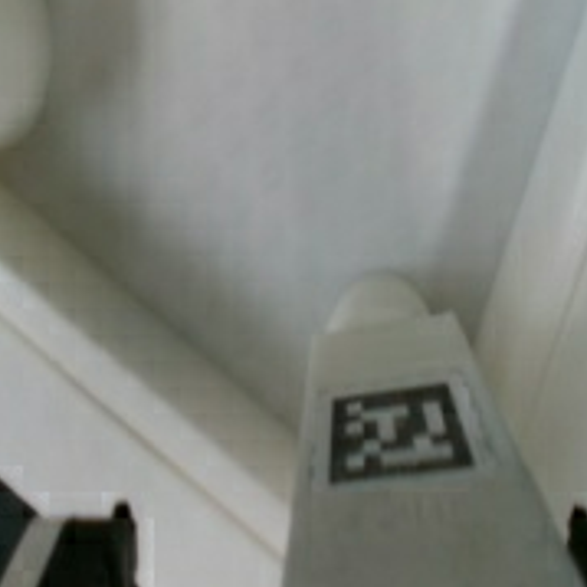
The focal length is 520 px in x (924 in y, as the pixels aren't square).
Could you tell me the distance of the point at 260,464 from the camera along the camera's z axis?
0.126m

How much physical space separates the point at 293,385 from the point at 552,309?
0.219 ft

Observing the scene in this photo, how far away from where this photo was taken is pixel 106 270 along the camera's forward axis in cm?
14.4

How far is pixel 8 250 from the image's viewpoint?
0.125 metres

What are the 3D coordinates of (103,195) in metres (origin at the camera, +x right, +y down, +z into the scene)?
(-0.051, -0.015, 0.142)

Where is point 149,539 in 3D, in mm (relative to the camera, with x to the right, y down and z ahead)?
(-34, 33, 124)

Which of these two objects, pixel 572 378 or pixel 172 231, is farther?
pixel 172 231

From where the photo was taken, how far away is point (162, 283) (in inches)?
5.65

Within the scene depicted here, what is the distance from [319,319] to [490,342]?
44 mm

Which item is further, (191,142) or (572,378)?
(191,142)

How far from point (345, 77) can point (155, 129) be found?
2.00 inches

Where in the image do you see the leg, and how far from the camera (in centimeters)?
(398, 408), 8.7 centimeters

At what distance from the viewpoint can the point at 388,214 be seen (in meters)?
0.135

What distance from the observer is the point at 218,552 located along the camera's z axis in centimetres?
12.4

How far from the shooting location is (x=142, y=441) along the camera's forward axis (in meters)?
0.122

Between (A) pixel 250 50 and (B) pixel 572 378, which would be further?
(A) pixel 250 50

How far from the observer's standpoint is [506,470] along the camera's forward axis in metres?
0.070

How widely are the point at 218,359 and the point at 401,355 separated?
0.199ft
